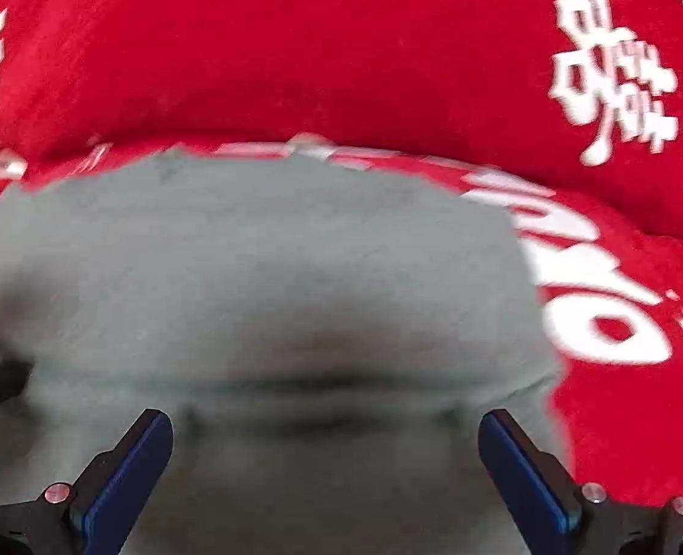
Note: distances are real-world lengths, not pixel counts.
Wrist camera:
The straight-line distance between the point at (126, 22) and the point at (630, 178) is 52.8cm.
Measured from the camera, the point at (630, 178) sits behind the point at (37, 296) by 13.6cm.
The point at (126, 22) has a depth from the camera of 25.1cm.
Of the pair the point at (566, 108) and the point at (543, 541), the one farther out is the point at (566, 108).
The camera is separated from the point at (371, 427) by 13.7cm.
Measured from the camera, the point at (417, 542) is 10.6cm away.
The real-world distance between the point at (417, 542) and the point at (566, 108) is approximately 35.3cm.
